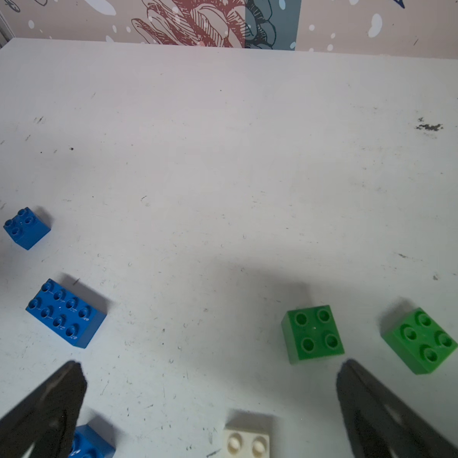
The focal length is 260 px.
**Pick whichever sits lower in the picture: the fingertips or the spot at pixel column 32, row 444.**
the spot at pixel column 32, row 444

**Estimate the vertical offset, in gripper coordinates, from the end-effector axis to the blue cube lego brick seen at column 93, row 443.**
down 4.9 inches

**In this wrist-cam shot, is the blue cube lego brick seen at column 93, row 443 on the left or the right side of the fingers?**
left

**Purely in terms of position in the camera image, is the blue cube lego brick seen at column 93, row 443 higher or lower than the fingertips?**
lower

